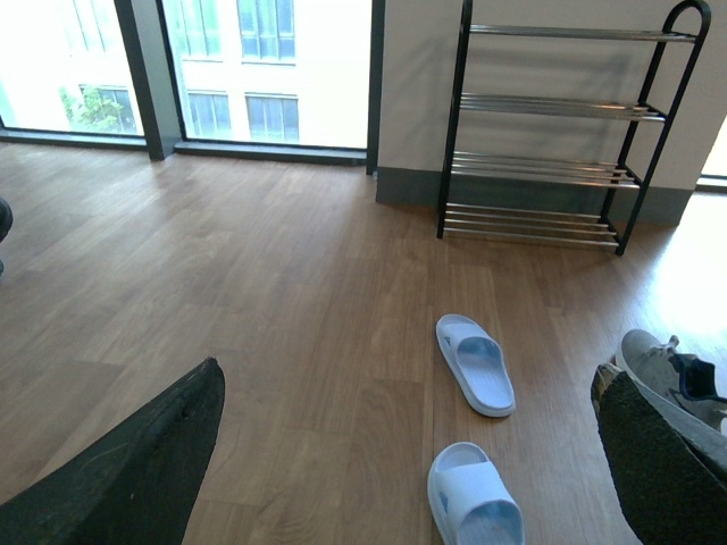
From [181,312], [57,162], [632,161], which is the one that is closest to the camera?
[181,312]

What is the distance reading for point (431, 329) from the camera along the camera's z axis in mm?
918

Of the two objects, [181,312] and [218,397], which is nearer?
[218,397]

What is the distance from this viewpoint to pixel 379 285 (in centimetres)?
104.8

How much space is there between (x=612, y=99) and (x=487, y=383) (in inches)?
32.71

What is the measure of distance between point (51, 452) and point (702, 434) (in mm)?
828

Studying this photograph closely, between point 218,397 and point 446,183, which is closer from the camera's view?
point 218,397

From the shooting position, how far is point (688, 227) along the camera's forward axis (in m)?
1.283

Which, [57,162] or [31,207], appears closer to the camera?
[31,207]

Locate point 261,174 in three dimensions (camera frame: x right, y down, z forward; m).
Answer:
(-0.372, -0.385, 1.669)

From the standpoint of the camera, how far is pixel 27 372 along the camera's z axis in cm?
81.4

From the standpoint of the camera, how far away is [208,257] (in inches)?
45.92

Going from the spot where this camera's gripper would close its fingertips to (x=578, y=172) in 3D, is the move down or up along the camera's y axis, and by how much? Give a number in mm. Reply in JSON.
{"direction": "up", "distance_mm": 313}

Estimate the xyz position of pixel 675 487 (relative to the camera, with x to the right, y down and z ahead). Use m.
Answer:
(0.052, 0.035, 0.075)

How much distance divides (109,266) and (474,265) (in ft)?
2.985

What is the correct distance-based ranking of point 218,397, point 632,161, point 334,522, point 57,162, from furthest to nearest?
point 57,162 → point 632,161 → point 334,522 → point 218,397

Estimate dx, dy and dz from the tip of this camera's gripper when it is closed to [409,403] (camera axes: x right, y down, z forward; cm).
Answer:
(6.9, 18.8, 65.7)

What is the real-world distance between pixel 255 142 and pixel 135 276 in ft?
3.268

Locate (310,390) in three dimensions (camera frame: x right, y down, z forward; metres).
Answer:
(-0.090, 0.192, 0.782)

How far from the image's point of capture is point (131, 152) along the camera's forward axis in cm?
189.9

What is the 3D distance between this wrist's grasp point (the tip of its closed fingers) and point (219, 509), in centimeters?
61.5

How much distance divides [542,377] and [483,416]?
0.151 m

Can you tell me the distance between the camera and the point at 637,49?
3.473 feet

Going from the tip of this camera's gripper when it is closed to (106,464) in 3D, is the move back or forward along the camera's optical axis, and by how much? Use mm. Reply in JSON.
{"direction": "back", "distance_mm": 34}

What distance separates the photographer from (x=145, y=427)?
0.075 meters

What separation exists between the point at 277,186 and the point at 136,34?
723 millimetres

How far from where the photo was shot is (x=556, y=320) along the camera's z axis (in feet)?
3.070
